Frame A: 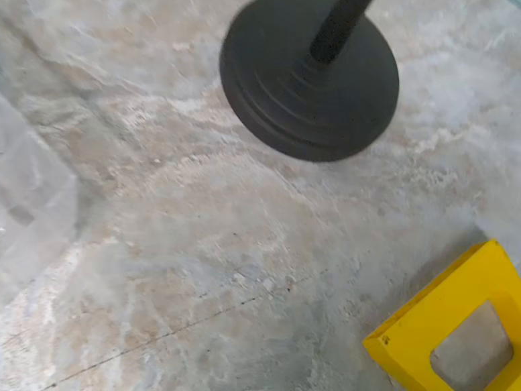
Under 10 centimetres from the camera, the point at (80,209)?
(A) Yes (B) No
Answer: B
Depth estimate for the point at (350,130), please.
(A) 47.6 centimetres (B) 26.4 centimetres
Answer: B
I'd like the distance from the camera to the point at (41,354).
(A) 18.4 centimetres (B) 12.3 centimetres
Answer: A
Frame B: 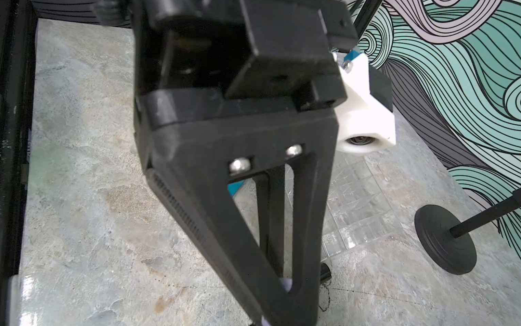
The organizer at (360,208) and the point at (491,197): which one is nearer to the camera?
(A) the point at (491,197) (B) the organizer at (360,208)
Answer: B
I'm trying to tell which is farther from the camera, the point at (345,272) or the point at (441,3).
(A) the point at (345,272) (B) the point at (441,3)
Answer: B
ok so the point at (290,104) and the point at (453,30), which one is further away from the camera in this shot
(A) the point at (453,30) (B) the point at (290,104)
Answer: A
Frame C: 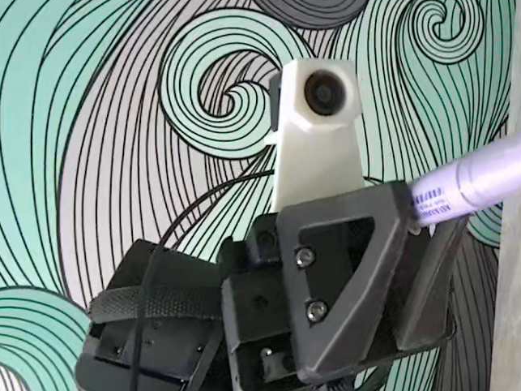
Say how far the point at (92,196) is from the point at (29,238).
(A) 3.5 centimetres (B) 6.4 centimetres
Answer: B
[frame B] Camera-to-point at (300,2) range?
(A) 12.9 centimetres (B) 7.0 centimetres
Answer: B
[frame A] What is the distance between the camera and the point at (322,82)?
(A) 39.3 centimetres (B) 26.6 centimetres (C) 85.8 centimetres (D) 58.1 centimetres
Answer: B
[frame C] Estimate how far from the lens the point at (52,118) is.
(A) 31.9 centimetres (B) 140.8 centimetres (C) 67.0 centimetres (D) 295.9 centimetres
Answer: C
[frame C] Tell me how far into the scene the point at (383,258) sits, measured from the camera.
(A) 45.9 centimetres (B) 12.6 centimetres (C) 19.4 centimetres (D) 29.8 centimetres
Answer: C
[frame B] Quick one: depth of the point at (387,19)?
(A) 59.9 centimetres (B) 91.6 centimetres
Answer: A
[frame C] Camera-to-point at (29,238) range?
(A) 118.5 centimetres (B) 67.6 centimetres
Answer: B
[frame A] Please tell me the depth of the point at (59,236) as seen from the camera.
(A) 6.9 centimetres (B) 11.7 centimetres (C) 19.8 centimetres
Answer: C
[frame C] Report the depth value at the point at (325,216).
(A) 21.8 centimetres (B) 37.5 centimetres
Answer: A
